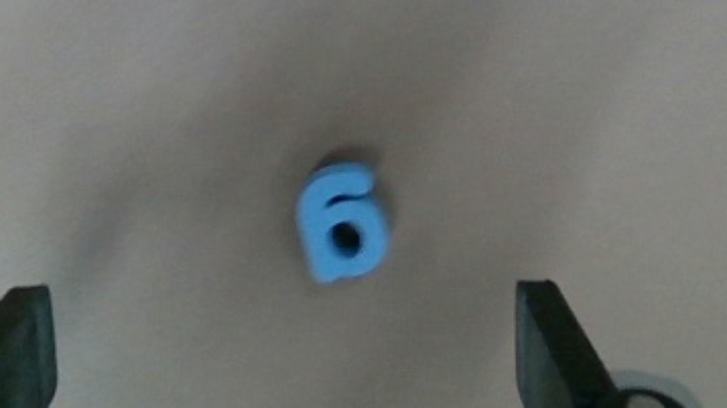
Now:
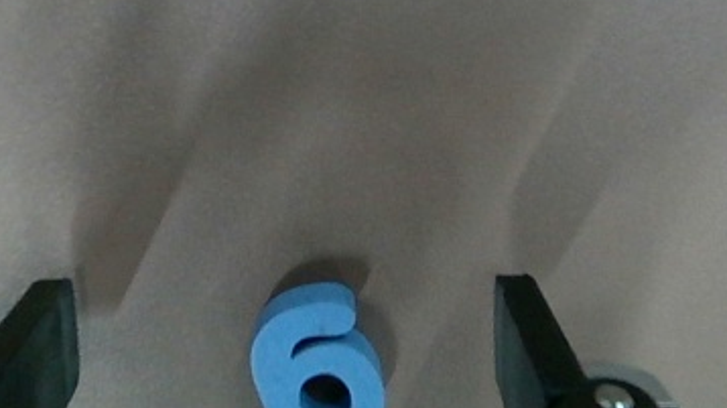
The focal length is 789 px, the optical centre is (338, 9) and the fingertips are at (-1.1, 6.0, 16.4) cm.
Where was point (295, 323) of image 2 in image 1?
[329, 186]
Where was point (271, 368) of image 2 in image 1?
[309, 215]
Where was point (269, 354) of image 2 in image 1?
[309, 205]
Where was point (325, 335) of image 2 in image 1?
[350, 195]
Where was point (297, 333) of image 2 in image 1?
[330, 192]
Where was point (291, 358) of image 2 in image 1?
[325, 209]
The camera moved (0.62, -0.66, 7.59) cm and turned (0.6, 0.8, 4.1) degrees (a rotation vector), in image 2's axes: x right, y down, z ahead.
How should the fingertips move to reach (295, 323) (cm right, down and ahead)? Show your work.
Same point in image 1: (329, 186)
Lens distortion: small
Without the rotation = (329, 186) rotated by (-0.6, -0.8, -4.1) degrees = (331, 195)
Shift in y = 195 - 323 = -128 px
Pixels from centre = 195 - 9 = 186 px
Depth = (focal length × move down - pixels from centre × move ahead) / shift = (789 × (-0.66) - 186 × 7.59) / (-128) = (-520.74 - 1411.74) / (-128) = -1932.48 / (-128) = 15.1 cm
Right of the camera = (x - centre x) × depth / focal length = (295 - 338) × 15.1 / 789 = -0.8 cm
Down from the camera = (y - centre y) × depth / focal length = (323 - 9) × 15.1 / 789 = 6.0 cm
Offset = (right, down, depth) - fingertips = (-0.8, 6.0, 15.1) - (-1.1, 6.0, 16.4) = (0.3, 0.0, -1.3) cm
If I closed now, would that point be between the fingertips? yes
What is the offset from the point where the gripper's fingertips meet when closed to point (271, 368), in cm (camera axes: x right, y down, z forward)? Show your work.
Same point in image 1: (309, 215)
Lens distortion: small
Without the rotation = (309, 215) rotated by (-0.6, -0.8, -4.1) degrees = (313, 226)
Shift in y = 226 - 368 = -142 px
Pixels from centre = 226 - 9 = 217 px
Depth = (focal length × move down - pixels from centre × move ahead) / shift = (789 × (-0.66) - 217 × 7.59) / (-142) = (-520.74 - 1647.03) / (-142) = -2167.77 / (-142) = 15.3 cm
Right of the camera = (x - centre x) × depth / focal length = (271 - 338) × 15.3 / 789 = -1.3 cm
Down from the camera = (y - centre y) × depth / focal length = (368 - 9) × 15.3 / 789 = 7.0 cm
Offset = (right, down, depth) - fingertips = (-1.3, 7.0, 15.3) - (-1.1, 6.0, 16.4) = (-0.2, 1.0, -1.1) cm
If I closed now, would that point be between the fingertips? yes
